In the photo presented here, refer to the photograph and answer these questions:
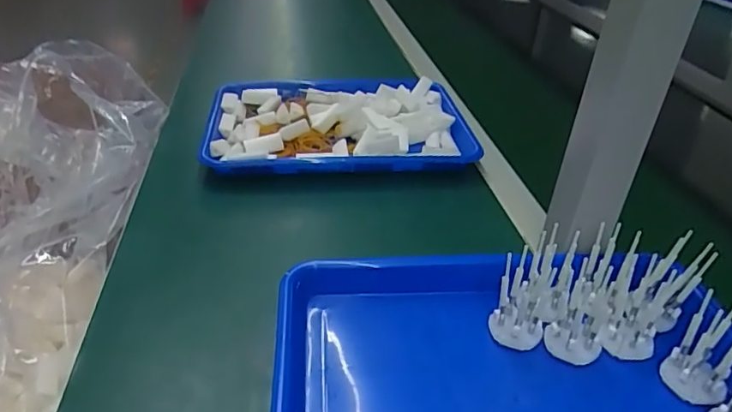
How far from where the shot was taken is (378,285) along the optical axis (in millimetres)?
451

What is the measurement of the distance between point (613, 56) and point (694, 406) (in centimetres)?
24.7

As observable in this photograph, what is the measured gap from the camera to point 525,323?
41.1 centimetres

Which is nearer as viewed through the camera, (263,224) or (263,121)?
(263,224)

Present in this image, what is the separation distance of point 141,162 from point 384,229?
1.066 feet

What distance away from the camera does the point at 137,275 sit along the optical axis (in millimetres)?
478

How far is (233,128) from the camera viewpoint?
68.9 cm

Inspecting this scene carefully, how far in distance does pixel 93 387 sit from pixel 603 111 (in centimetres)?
43.9

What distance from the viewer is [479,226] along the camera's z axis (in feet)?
1.975

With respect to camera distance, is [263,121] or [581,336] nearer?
[581,336]

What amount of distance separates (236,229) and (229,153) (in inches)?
5.20

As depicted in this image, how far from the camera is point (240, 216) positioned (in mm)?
553

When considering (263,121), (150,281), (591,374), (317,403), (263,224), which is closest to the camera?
(317,403)

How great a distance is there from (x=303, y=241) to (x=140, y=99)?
1.102 ft

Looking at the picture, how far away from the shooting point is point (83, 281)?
592 mm

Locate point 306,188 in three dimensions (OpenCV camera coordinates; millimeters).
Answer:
(-69, -20, 611)

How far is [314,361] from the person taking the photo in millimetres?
396

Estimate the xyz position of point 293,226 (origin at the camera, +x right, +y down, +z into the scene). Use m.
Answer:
(-0.076, 0.021, 0.557)

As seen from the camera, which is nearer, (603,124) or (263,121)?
(603,124)

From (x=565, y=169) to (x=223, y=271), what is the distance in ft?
1.025

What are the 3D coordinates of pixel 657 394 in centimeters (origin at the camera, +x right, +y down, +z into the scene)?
(20.2, 13.1, 38.8)

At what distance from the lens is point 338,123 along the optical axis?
70.2 cm

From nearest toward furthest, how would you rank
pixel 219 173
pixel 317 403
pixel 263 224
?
pixel 317 403, pixel 263 224, pixel 219 173
